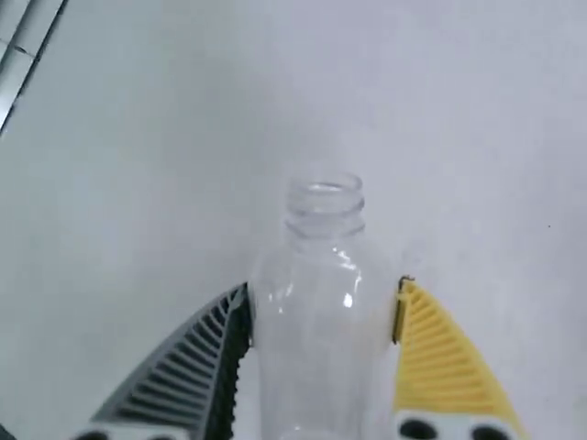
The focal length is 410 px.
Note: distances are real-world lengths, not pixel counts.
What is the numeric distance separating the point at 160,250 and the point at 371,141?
0.153 m

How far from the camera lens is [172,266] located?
0.273 m

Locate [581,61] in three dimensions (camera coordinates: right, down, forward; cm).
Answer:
(15.8, -8.7, 22.7)

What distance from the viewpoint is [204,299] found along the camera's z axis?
10.46 inches

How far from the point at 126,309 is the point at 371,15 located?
24.8 cm

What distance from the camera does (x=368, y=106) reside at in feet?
0.839

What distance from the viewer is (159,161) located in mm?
283

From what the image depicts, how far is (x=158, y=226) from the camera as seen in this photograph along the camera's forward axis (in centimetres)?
27.7

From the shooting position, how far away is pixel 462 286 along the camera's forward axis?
23.3 cm

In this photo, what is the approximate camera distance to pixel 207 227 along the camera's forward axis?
10.63 inches

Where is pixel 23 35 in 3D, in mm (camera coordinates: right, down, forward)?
(-207, -141, 315)

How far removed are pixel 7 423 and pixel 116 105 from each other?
0.242 meters

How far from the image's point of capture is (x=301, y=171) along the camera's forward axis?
25.9 cm

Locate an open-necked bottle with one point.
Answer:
[323, 267]

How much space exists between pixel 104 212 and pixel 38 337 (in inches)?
3.99
